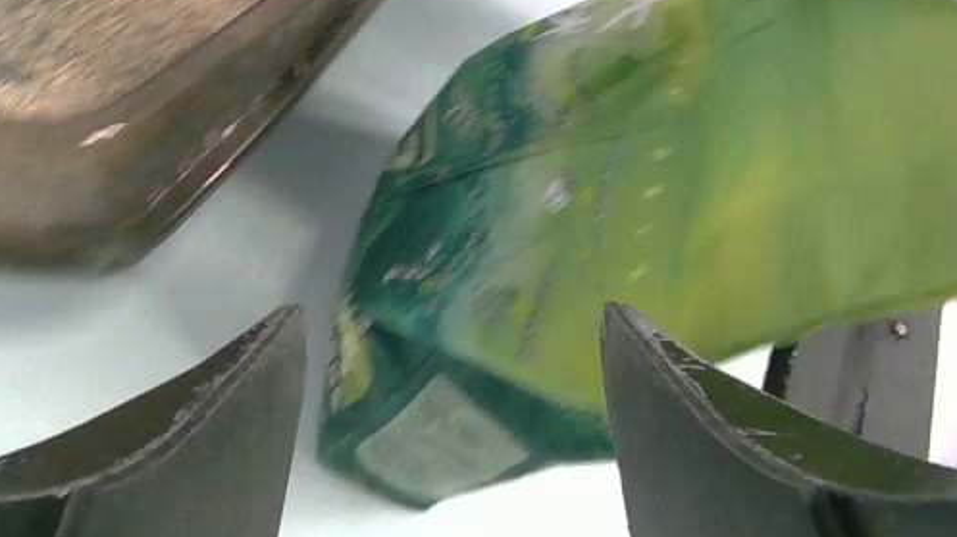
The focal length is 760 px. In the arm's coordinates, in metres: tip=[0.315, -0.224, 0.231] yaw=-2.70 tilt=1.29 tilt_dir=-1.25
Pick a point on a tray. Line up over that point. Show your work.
Tray: at (318, 45)
Spot straight below the gripper: (276, 435)
Offset right in the image: about -0.005 m (as if seen from straight overhead; perspective puts the point's pixel right of the landing spot)
Offset up in the image: about 0.166 m
Image right, in the arm's axes = (cos(yaw), sin(yaw)) = (cos(-2.70), sin(-2.70)) = (-0.904, -0.427)
Image up, in the arm's axes = (-sin(yaw), cos(yaw)) = (0.427, -0.904)
Move = offset right * image right + offset up * image up = -0.005 * (-0.904, -0.427) + 0.166 * (0.427, -0.904) = (0.075, -0.148) m
New position = tip + move = (0.315, -0.224) + (0.075, -0.148) = (0.390, -0.372) m
Distance to move = sqrt(0.075^2 + (-0.148)^2) = 0.166 m
Lined up already (within 0.02 m)? 0.166 >= 0.02, so no
